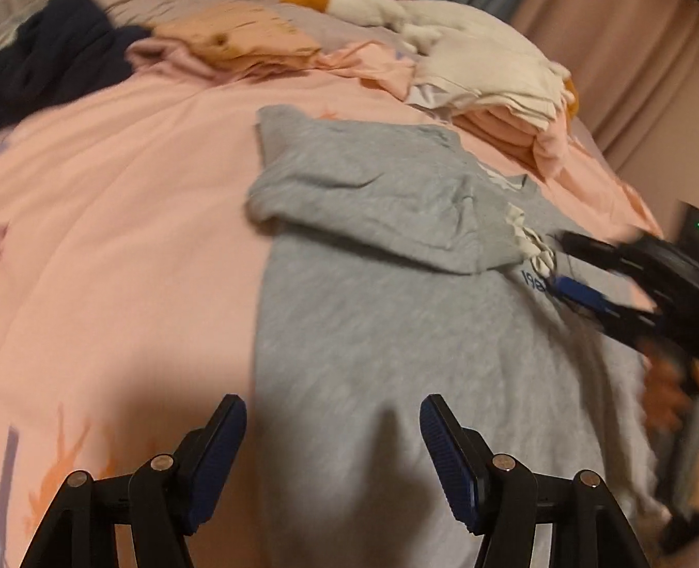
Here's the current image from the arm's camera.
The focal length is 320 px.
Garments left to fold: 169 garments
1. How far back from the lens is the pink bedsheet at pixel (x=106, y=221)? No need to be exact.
15 cm.
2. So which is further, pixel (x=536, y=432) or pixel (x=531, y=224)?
Pixel (x=531, y=224).
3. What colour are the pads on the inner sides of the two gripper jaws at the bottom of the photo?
Dark blue.
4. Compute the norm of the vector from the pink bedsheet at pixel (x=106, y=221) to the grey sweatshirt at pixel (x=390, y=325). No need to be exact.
18 cm.
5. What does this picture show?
A grey top lies partly folded on a bed with a pinkish-peach cover, with black gripper jaws in the foreground, another gripper at the right and more fabric piled behind.
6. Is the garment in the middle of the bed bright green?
No, it's grey.
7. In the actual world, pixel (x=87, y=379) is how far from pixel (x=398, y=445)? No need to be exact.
15 cm.
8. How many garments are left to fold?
169 garments.
